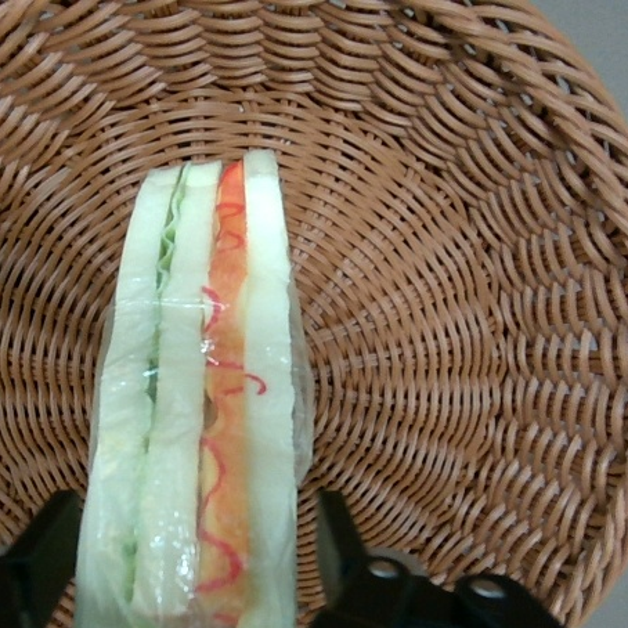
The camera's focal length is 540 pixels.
Which direction, left or right, aligns the end effector with the basket weave @ [459, 277]?
=> Right
Distance of the sandwich @ [212, 375] from the lens?
=> 13.6 centimetres
Looking at the image, how far left or right of the fingertips is the sandwich @ [212, 375]?
=> Right by 0.5 centimetres
How much up-down offset separates the basket weave @ [459, 277] from the TCP's approach line in the tool frame?
=> Up by 6.8 centimetres
By how much should the gripper move forward to bring its tips level with the basket weave @ [459, 277]?
=> 5.3 centimetres
